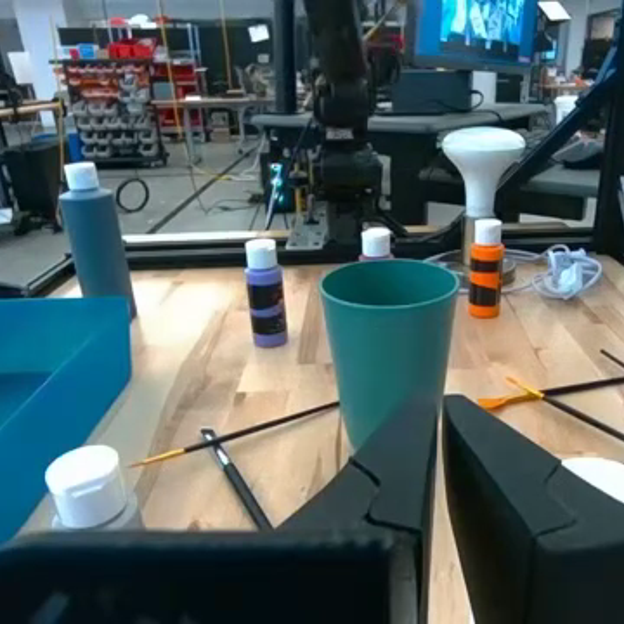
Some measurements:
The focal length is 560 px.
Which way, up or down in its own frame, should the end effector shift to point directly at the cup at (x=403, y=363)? Down.
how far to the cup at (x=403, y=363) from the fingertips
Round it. About 0.21 m.
